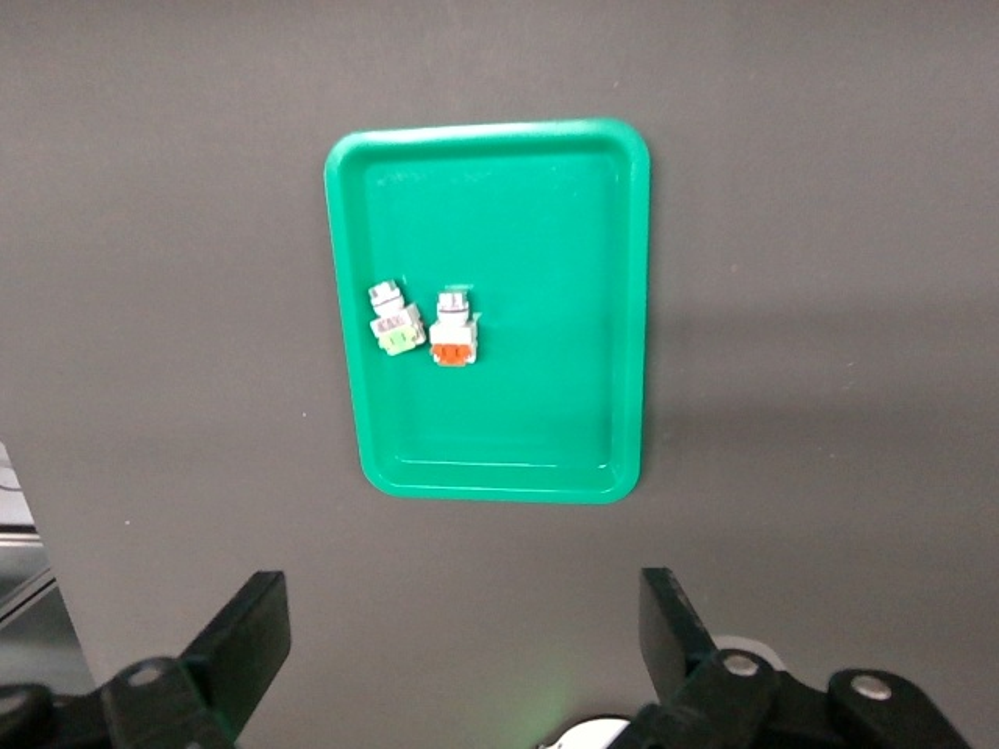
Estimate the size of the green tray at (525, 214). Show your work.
Real span ~ 33.0 cm
Opposite edges: (487, 125), (487, 498)
Span in the image = 498 - 125 = 373 px
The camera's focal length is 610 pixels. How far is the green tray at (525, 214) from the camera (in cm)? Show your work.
Distance = focal length * real span / span in the image = 610 * 33.0 / 373 = 54.0 cm
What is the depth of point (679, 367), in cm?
53.8
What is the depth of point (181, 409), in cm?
62.9
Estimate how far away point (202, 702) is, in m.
0.093
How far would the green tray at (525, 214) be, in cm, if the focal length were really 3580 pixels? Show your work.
Distance = focal length * real span / span in the image = 3580 * 33.0 / 373 = 316.7 cm
